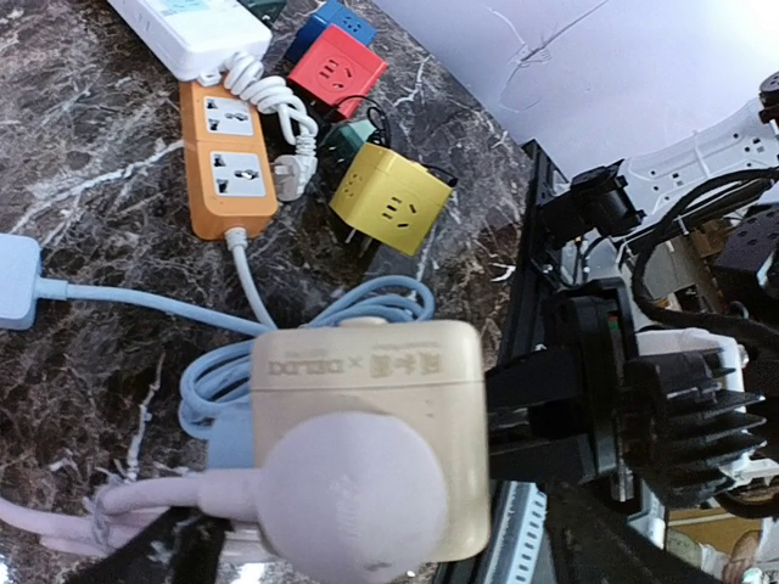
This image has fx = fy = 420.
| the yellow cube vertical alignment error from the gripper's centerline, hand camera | 3 cm up |
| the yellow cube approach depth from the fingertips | 22 cm |
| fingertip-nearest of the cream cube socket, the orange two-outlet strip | The cream cube socket |
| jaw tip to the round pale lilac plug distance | 3 cm |
